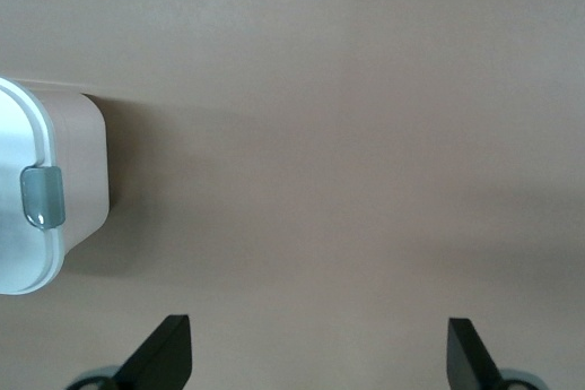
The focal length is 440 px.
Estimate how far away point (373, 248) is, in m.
0.600
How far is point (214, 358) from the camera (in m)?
0.654
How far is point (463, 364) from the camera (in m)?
0.128
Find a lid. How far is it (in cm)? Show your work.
Location: (25, 174)
Edge pixels: (26, 89), (26, 292)
Size in pixels = 292 - 89 = 203 px
True size ≈ 21.7 cm
Distance from the camera = focal length × true size / size in pixels = 440 × 21.7 / 203 = 47.0 cm
